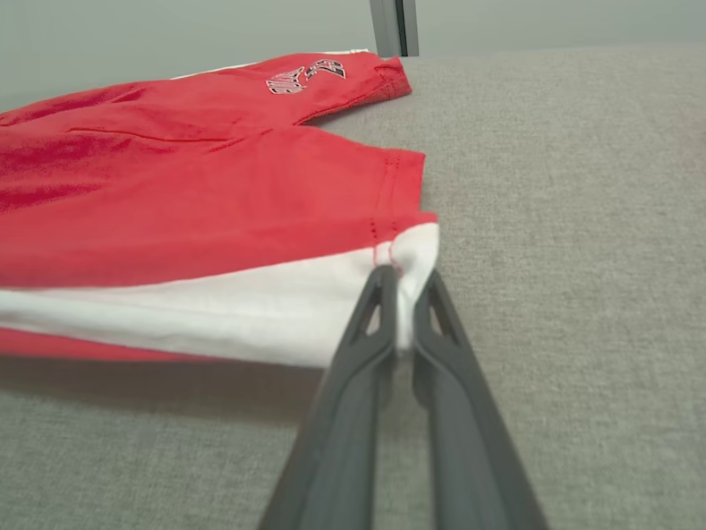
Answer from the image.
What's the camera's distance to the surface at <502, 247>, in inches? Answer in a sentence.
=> The estimated depth of the surface at <502, 247> from the camera is 7.0 in.
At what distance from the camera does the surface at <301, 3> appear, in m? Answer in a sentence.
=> Relative to the camera, the surface at <301, 3> sits at a depth of 0.642 m.
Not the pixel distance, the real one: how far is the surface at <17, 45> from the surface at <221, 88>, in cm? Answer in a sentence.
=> Measured in 3D, the distance from the surface at <17, 45> to the surface at <221, 88> is 78.3 cm.
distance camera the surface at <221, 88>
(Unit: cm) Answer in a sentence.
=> Along the camera's viewing axis, the surface at <221, 88> is 28.9 cm out.
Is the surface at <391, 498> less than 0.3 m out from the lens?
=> Yes
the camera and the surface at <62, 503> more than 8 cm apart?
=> Yes
